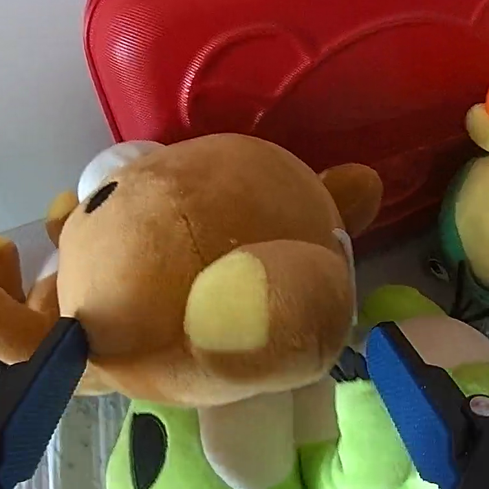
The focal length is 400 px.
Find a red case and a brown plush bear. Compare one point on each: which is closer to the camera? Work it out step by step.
Red case: at (341, 39), depth ≈ 16.3 cm
Brown plush bear: at (258, 302), depth ≈ 9.2 cm
Comparison: 9.2 < 16.3
Answer: brown plush bear
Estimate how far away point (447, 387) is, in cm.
7.7
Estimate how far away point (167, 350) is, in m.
0.105
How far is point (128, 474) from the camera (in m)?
0.141
